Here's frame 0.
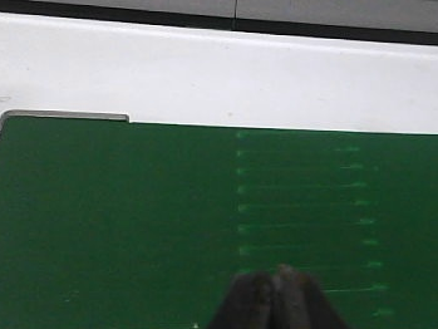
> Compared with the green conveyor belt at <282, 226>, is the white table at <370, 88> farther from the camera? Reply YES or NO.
YES
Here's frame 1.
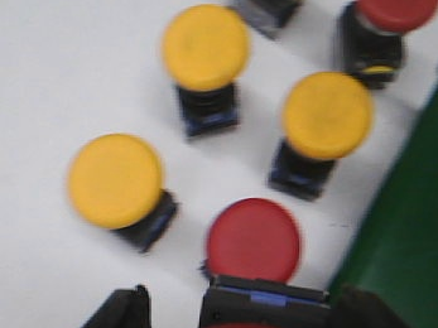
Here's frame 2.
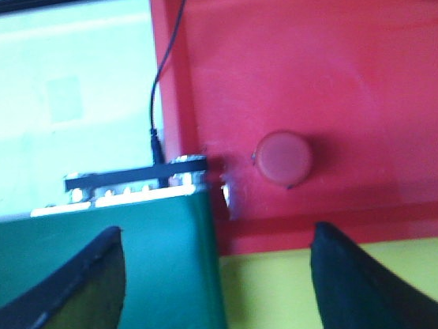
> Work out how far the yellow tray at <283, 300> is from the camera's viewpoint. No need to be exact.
~13 in
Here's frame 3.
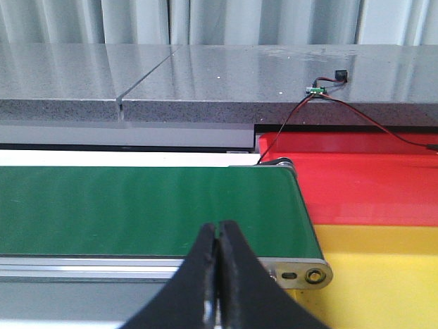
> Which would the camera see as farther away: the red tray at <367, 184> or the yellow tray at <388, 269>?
The red tray
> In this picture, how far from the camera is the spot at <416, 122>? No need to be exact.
~21 in
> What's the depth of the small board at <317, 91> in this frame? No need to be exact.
~22 in
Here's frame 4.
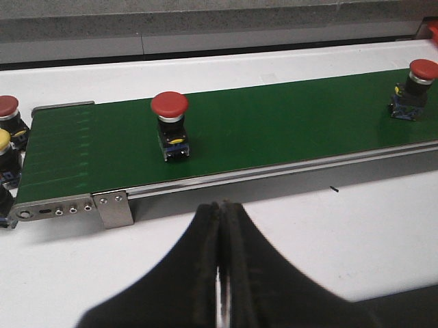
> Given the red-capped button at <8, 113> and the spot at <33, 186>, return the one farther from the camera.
The red-capped button at <8, 113>
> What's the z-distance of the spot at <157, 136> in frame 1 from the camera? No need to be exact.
~13 in
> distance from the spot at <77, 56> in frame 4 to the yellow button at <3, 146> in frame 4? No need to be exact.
~11 in
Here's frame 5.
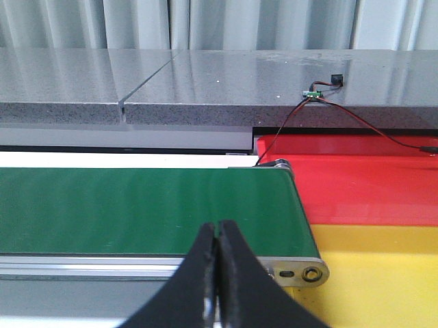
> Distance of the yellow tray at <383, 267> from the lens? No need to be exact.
~14 in
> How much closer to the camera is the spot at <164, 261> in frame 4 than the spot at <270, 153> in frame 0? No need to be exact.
12 in
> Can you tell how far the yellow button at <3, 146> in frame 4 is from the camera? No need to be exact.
~15 in
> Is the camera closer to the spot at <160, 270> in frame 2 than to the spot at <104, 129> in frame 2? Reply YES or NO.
YES
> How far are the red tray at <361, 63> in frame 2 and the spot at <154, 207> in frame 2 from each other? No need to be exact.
~8 in
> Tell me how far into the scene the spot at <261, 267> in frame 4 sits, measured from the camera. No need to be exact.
~3 in
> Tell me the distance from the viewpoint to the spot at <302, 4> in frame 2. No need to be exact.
~13 in
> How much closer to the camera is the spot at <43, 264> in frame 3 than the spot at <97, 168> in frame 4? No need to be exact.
4 in
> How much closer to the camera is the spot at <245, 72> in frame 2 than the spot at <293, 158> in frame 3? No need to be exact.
9 in
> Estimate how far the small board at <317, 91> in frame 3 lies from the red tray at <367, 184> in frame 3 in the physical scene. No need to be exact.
~7 in
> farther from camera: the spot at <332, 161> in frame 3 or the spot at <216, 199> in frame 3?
The spot at <332, 161> in frame 3
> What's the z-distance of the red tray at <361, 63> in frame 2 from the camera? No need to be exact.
~13 in
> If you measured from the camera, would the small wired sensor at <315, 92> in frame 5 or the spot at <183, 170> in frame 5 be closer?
The spot at <183, 170> in frame 5
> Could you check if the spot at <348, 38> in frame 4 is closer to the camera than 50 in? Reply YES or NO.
YES
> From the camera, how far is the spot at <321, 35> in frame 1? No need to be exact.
~13 in
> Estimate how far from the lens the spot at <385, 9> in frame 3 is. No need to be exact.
~40 in
